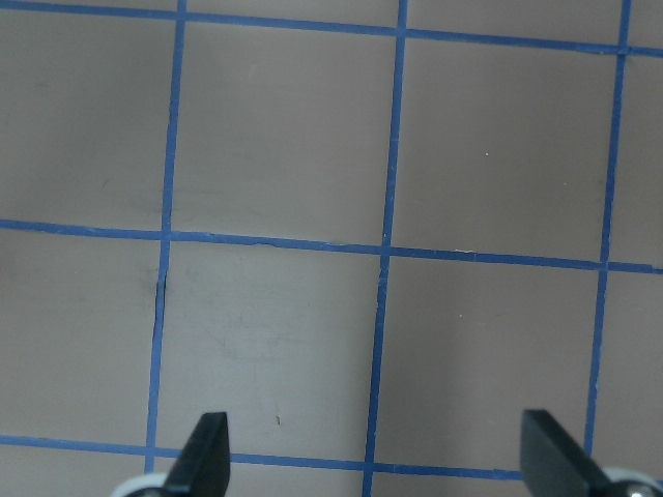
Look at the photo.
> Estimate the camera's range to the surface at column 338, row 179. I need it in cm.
52.8
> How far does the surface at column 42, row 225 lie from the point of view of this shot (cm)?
52.7
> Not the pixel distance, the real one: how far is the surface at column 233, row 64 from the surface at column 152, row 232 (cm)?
20.5
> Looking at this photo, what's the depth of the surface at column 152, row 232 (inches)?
20.8
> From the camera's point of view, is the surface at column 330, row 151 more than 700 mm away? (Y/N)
N
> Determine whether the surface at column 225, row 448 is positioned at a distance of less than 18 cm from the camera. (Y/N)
Y
